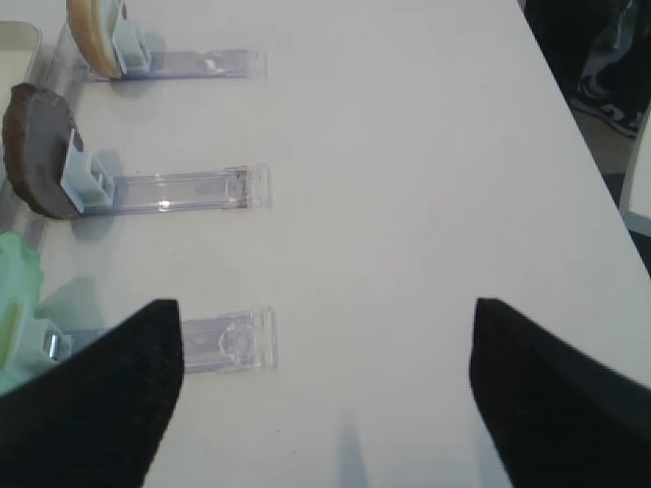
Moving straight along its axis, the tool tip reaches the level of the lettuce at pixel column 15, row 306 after one hundred forty-four millimetres.
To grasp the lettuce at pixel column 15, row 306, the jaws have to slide left.
